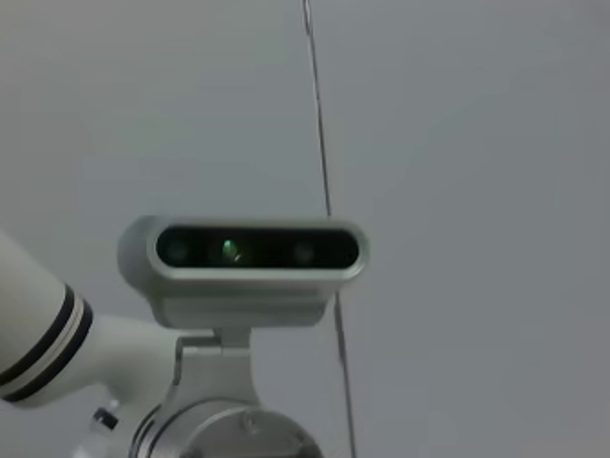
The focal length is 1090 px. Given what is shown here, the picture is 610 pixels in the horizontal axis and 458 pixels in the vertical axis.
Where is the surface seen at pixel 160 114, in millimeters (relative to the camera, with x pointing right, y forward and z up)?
(-114, 859, 90)

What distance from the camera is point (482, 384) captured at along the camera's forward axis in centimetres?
88.3

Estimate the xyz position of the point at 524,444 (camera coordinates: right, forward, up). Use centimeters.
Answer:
(17.6, 88.7, -17.3)

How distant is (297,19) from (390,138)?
12.1 centimetres

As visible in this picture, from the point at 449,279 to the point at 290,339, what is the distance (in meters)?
0.137

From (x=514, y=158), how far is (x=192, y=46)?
275mm

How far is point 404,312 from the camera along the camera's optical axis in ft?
2.877

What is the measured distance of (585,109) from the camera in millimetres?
894

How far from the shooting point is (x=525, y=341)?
2.908 feet

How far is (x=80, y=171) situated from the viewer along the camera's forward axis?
0.852 meters

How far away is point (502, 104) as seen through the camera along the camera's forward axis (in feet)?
2.906

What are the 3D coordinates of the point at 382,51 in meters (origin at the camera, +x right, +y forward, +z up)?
(0.063, 0.876, 0.143)

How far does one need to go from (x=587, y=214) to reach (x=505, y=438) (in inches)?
7.61

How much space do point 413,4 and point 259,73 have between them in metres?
0.137

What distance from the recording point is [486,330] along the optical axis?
883mm

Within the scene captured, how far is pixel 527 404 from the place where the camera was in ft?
2.909

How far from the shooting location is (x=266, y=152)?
867 millimetres

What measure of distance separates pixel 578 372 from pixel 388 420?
16.0 cm
